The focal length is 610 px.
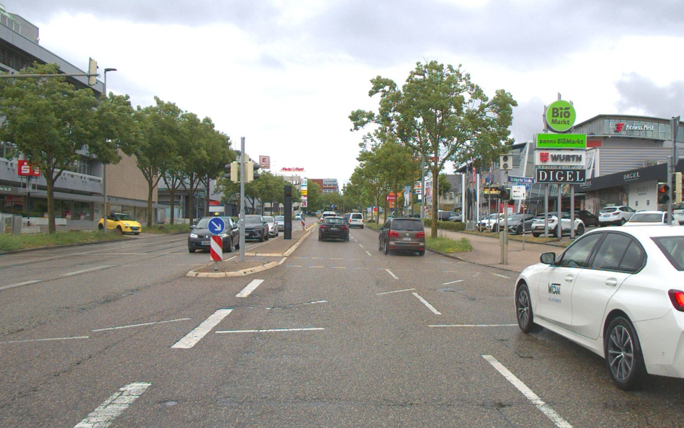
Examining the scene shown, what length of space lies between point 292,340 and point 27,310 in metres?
5.01

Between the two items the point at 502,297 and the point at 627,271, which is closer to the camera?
the point at 627,271

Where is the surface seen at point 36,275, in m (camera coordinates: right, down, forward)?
(-7.90, 1.51, 15.81)

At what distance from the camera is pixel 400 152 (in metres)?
53.5

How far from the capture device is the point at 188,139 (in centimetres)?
5295

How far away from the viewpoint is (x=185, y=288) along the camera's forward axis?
497 inches

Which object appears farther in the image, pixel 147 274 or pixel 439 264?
pixel 439 264

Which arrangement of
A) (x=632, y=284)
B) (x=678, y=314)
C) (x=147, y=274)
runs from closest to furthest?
(x=678, y=314) → (x=632, y=284) → (x=147, y=274)

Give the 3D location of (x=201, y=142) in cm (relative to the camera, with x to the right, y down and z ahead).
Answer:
(-1264, -613, 5473)

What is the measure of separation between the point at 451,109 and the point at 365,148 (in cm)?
2089

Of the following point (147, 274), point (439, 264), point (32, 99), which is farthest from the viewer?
point (32, 99)

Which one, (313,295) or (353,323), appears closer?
(353,323)

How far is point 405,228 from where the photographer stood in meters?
25.6

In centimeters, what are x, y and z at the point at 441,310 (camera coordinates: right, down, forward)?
(166, 155, 1016)

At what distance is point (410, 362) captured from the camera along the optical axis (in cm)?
646

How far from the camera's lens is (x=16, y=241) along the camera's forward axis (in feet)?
89.7

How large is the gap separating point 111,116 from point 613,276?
3211cm

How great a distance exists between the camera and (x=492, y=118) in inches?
1331

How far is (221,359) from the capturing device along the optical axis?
655 centimetres

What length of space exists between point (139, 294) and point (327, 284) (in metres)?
4.18

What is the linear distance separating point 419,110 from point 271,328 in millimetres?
24710

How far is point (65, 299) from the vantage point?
36.9 feet

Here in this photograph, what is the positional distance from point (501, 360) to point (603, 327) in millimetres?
1165
